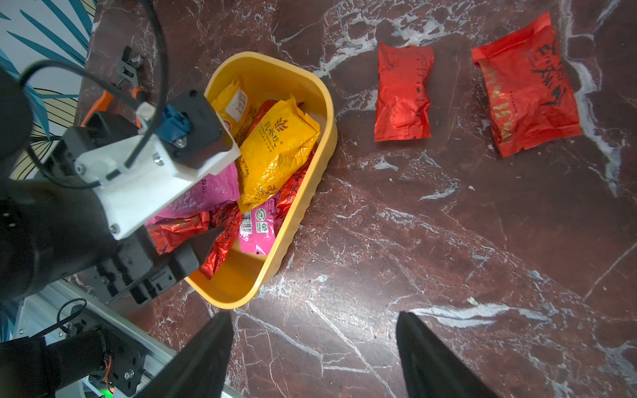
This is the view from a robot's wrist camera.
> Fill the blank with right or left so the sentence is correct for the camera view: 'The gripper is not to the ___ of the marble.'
right
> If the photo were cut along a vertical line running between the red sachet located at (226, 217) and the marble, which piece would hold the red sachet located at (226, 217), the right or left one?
left
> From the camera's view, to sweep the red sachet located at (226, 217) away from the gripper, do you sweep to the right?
no
